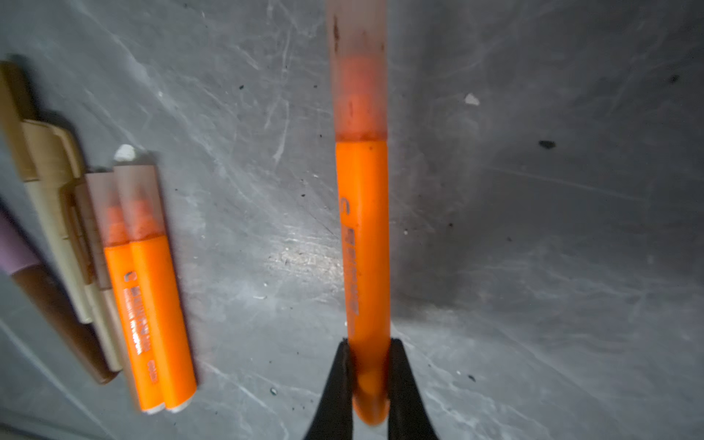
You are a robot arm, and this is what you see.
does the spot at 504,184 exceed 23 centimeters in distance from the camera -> No.
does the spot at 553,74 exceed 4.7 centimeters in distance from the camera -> Yes.
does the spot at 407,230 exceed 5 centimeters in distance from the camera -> Yes.
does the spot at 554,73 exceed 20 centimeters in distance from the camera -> No.
